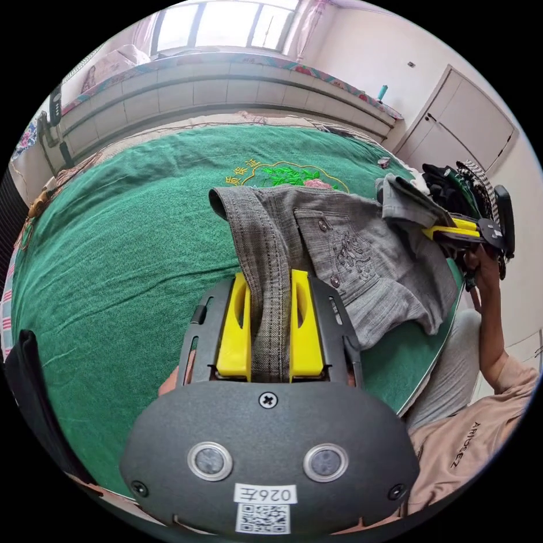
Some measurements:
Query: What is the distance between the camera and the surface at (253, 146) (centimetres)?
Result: 34.6
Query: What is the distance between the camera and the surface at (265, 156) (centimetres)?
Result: 34.3
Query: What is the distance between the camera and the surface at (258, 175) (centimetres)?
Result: 30.6
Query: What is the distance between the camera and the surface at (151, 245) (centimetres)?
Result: 19.6
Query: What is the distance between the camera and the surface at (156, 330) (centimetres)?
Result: 15.7
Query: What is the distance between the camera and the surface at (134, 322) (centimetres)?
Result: 15.3
